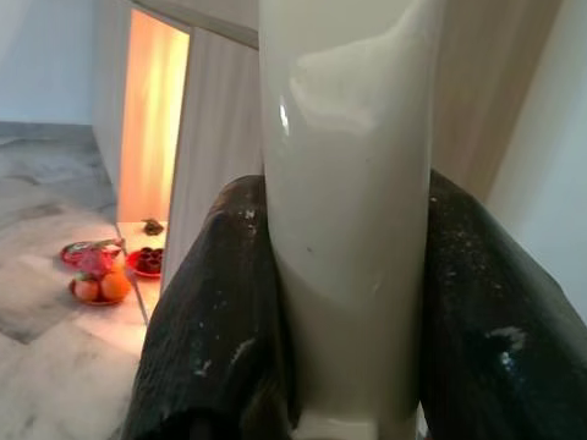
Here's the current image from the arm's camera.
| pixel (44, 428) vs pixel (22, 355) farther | pixel (22, 355) |
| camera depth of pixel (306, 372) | 6.7 centimeters |
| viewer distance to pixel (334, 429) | 6.6 centimeters |
